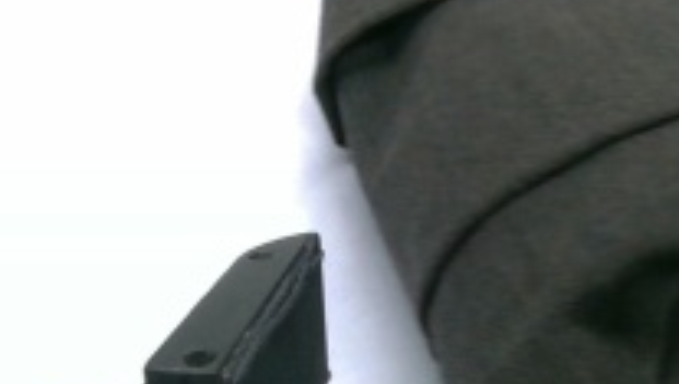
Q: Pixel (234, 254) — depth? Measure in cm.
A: 16.9 centimeters
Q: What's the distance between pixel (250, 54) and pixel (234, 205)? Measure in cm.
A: 5.7 centimeters
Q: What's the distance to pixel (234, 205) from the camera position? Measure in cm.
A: 17.8 centimeters
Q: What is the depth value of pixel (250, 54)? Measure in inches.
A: 8.5 inches
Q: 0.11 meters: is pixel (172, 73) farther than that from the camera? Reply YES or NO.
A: YES
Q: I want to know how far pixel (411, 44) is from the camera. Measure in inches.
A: 5.9 inches
